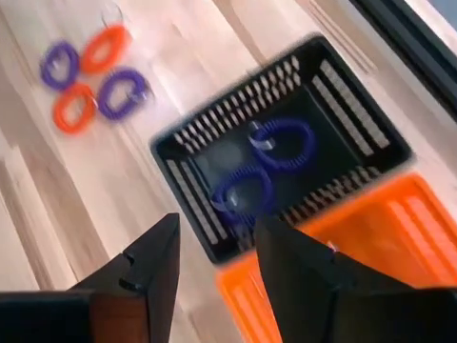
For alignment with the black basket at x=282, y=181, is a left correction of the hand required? No.
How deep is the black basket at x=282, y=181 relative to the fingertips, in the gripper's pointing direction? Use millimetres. The along-axis distance from the fingertips to the black basket at x=282, y=181 works out to 153 millimetres.
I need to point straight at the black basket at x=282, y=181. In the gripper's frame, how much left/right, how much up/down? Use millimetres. In gripper coordinates, pointing the fingers straight at the black basket at x=282, y=181 calls for a shift of 66 millimetres right and 45 millimetres down.
